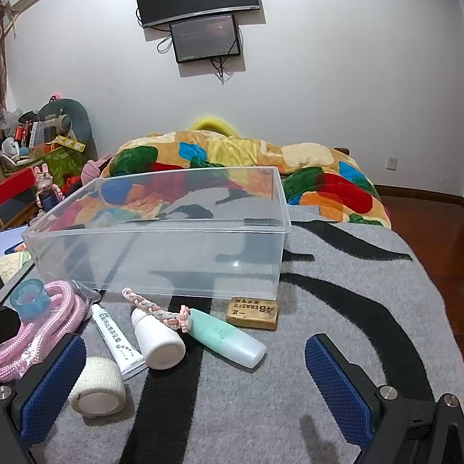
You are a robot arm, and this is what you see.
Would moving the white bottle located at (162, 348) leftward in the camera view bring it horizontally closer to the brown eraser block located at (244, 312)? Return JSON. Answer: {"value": "no"}
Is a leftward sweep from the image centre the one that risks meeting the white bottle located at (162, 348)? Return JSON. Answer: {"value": "yes"}
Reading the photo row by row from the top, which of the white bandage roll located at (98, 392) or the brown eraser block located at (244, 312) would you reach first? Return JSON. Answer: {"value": "the brown eraser block"}
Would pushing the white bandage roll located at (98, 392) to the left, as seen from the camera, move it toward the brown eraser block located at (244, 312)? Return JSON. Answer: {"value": "no"}
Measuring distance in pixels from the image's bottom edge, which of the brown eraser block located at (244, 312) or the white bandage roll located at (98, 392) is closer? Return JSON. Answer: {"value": "the white bandage roll"}
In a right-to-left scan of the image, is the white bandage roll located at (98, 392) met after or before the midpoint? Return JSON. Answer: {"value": "after"}
